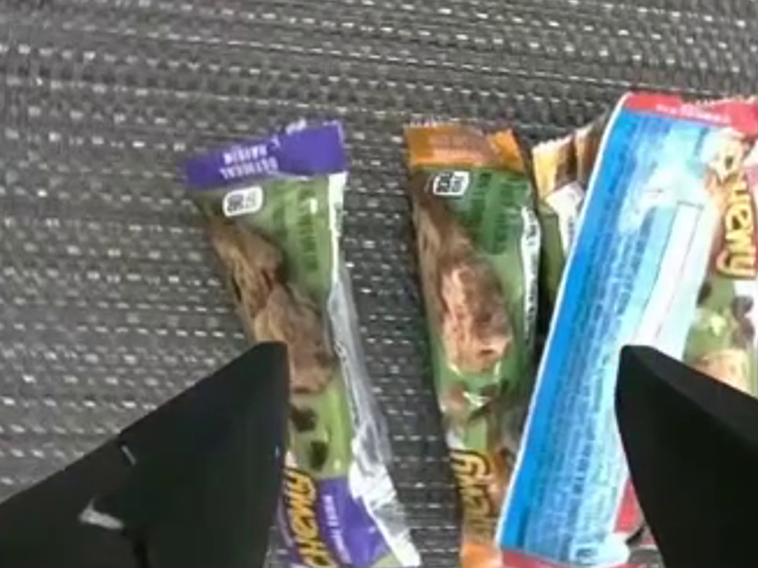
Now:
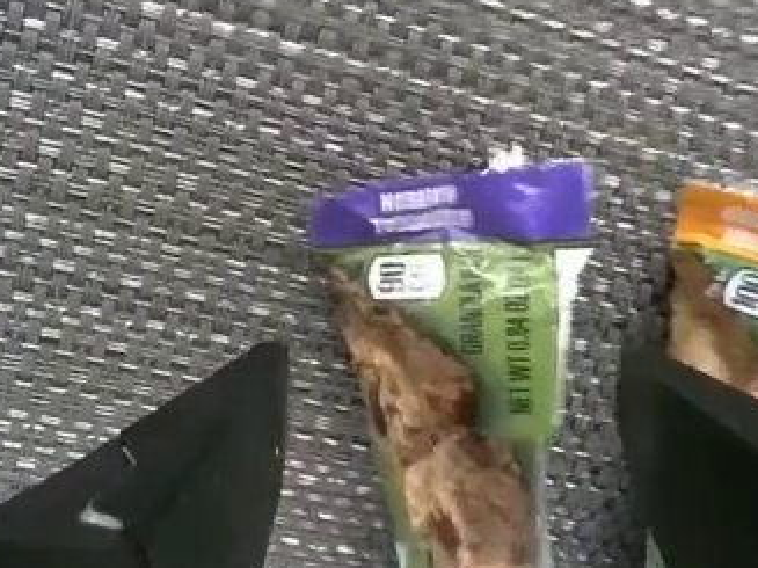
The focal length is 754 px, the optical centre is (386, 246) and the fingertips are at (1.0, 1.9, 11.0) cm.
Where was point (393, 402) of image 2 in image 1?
[241, 277]
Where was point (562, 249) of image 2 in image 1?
[331, 174]
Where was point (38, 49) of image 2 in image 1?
out of view
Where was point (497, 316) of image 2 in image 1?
[293, 216]
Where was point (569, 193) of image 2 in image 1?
[331, 143]
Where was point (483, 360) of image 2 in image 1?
[287, 242]
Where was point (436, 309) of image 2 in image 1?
[260, 217]
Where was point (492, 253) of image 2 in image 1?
[290, 181]
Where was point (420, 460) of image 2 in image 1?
[261, 311]
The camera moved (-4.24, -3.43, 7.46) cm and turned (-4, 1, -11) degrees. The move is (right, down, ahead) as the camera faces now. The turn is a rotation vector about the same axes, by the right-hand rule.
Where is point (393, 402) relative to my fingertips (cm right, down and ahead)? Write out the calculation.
Match in image 1: (241, 277)
Lens distortion: small
Corrected for the turn = (241, 277) rotated by (4, -1, 11) degrees = (229, 195)
Disparity in y = 195 - 402 = -207 px
Pixels from centre = 195 - 246 = -51 px
Depth = (focal length · move down - pixels from centre · move ahead) / disparity = (754 · (-3.43) - (-51) · 7.46) / (-207) = (-2586.22 - (-380.46)) / (-207) = -2205.76 / (-207) = 10.7 cm
Right of the camera = (x - centre x) · depth / focal length = (393 - 386) · 10.7 / 754 = 0.1 cm
Down from the camera = (y - centre y) · depth / focal length = (402 - 246) · 10.7 / 754 = 2.2 cm
Offset = (right, down, depth) - fingertips = (0.1, 2.2, 10.7) - (1.0, 1.9, 11.0) = (-0.9, 0.3, -0.3) cm
Between the fingers? yes
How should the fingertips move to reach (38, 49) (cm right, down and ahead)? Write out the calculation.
Match in image 1: out of view, so can't triangulate
Depth ≈ 11.0 cm
Right of the camera = (x - centre x) · depth / focal length = (38 - 386) · 11.0 / 754 = -5.1 cm
Down from the camera = (y - centre y) · depth / focal length = (49 - 246) · 11.0 / 754 = -2.9 cm
Offset = (right, down, depth) - fingertips = (-5.1, -2.9, 11.0) - (1.0, 1.9, 11.0) = (-6.1, -4.8, 0.0) cm
Between the fingers? no
